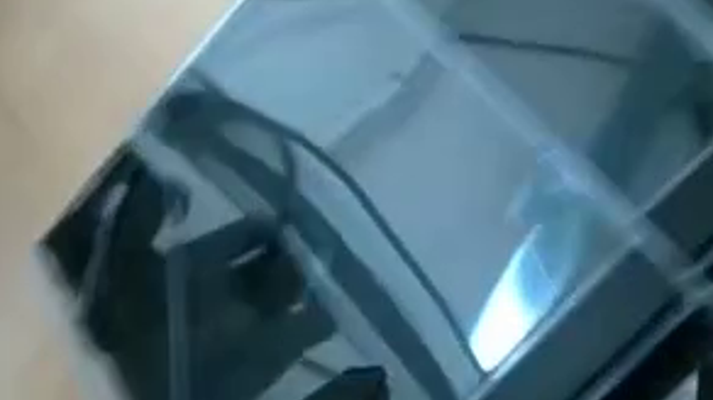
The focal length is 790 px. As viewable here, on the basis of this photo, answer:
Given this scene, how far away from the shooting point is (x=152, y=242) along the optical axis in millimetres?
217

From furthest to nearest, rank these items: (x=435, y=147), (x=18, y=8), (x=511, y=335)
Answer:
(x=18, y=8)
(x=435, y=147)
(x=511, y=335)

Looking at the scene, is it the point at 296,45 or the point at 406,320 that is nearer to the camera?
the point at 406,320

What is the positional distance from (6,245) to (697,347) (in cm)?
23.9

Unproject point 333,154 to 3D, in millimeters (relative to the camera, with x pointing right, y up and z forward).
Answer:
(-5, 10, 190)

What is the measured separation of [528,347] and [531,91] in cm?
5.4

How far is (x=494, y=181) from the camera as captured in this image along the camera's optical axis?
0.161 m

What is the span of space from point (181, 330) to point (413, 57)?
0.087 m

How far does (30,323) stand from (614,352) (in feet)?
0.665

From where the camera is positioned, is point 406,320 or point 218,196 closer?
point 406,320

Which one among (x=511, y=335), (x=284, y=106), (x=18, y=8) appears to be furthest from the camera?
(x=18, y=8)

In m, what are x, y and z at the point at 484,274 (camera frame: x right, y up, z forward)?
(0.026, -0.015, 0.156)

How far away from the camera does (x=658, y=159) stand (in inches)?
5.60

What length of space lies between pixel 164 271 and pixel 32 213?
10.0cm

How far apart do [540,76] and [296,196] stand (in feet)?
0.214

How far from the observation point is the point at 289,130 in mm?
201

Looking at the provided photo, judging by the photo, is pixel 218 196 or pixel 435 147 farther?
pixel 218 196

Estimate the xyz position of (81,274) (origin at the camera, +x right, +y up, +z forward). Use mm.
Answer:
(-74, -21, 228)

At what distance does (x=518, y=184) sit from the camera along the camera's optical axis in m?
0.158

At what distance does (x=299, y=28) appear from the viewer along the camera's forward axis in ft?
0.689

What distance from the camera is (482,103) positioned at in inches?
6.66

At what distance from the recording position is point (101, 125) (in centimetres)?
28.0

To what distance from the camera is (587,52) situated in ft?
0.520
